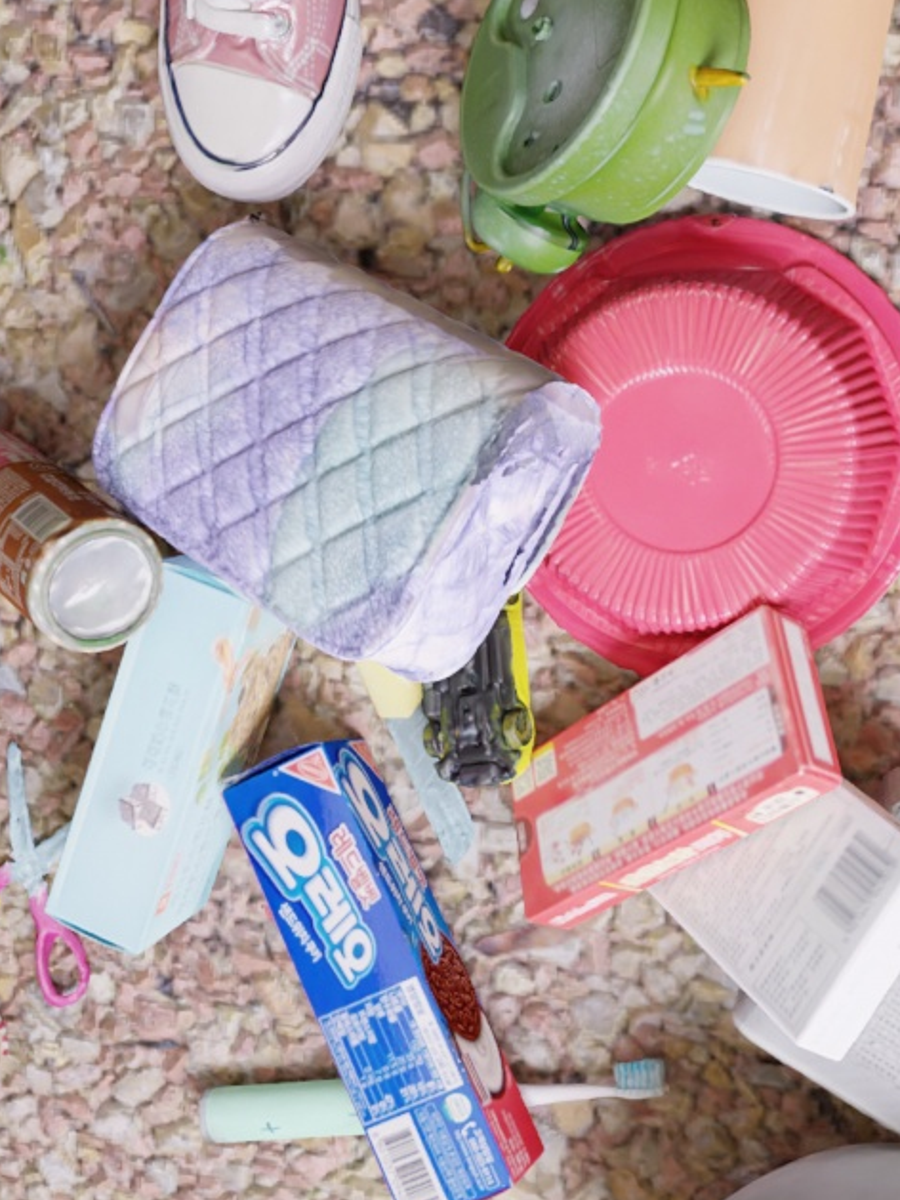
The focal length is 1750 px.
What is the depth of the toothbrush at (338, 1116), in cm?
80.0
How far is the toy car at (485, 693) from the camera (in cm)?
75.3
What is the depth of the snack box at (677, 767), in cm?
70.2
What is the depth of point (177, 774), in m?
0.751
